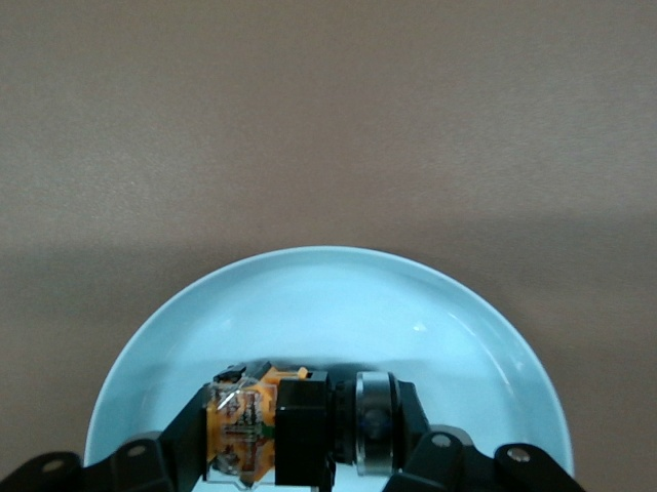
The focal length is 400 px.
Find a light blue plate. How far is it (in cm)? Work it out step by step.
Position in the image: (322, 304)
Endpoints: (121, 353), (539, 361)
Size in the image = sqrt((539 - 121)**2 + (361 - 353)**2) = 418 px
Actual size ~ 15.4 cm
Depth = focal length * actual size / size in the image = 400 * 15.4 / 418 = 14.7 cm
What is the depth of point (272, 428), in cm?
12.9
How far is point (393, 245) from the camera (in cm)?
16.2
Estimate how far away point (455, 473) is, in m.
0.099
